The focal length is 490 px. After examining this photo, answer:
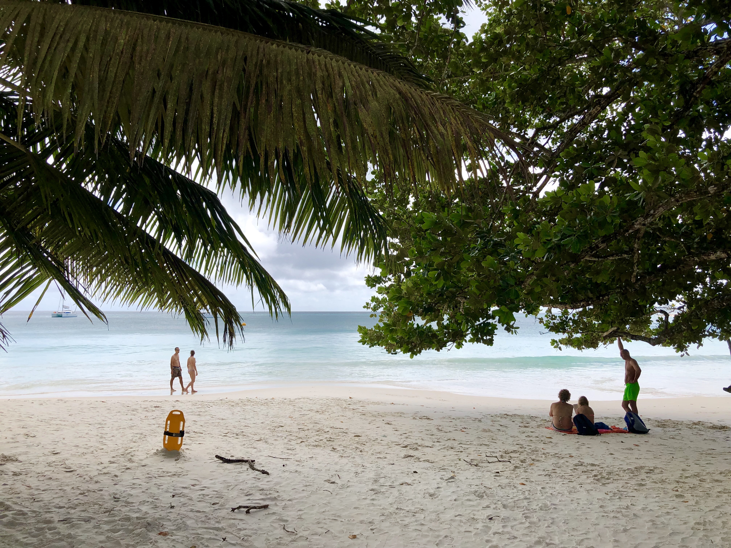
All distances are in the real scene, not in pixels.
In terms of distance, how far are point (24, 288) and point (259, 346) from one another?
37448 mm

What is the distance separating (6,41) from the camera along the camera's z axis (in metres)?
1.75

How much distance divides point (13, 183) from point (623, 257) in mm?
4658

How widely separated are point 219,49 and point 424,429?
797 centimetres

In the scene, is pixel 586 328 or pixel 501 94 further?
pixel 586 328

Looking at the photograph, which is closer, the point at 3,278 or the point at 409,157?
the point at 409,157

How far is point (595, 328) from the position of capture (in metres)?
8.27

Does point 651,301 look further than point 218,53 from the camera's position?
Yes

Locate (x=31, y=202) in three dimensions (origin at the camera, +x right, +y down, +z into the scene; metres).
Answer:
(-2.30, -0.50, 3.35)

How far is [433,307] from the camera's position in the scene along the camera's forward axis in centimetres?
440

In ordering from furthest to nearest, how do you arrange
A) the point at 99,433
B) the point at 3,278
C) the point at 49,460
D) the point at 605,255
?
1. the point at 99,433
2. the point at 49,460
3. the point at 605,255
4. the point at 3,278

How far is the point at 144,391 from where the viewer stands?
53.1 ft

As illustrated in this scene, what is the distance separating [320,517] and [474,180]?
3557mm

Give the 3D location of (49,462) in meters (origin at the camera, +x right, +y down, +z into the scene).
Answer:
(-3.82, 2.28, 5.87)

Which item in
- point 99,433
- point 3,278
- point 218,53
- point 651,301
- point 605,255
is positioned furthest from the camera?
point 99,433

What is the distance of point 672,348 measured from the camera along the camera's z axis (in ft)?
129

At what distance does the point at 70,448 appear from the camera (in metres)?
6.58

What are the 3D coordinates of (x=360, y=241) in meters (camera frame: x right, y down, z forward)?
(-0.04, -0.26, 3.92)

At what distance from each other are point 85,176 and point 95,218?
0.35m

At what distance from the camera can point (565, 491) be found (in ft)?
16.6

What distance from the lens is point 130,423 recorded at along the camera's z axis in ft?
28.1

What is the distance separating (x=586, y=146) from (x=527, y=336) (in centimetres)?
5376

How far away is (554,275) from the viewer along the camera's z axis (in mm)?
3551
